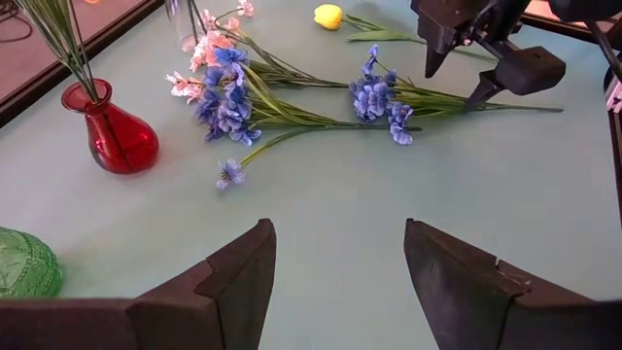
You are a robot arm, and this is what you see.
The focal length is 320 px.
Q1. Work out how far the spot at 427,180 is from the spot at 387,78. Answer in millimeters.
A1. 139 millimeters

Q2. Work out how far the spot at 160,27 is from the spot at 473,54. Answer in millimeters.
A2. 510 millimeters

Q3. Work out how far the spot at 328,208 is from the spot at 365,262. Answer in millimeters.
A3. 69 millimeters

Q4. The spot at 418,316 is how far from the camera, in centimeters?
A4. 29.2 centimeters

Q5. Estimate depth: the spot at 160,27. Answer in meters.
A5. 0.509 meters

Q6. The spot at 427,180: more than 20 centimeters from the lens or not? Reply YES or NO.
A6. YES

